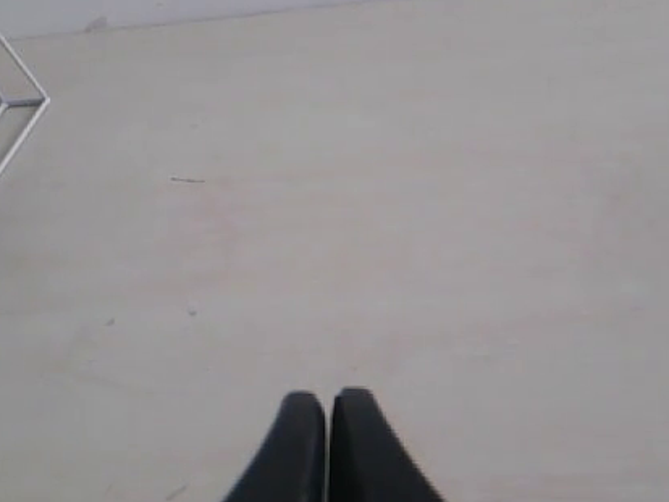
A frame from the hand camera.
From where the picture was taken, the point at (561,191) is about 41.9 centimeters away.
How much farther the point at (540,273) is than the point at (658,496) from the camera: 9.2 centimeters.
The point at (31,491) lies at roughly 31.3 centimeters from the camera.
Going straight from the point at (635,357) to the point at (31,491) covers 24.6 centimeters.
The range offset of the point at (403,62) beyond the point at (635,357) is 22.1 centimeters.
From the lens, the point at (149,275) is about 40.5 centimeters away.
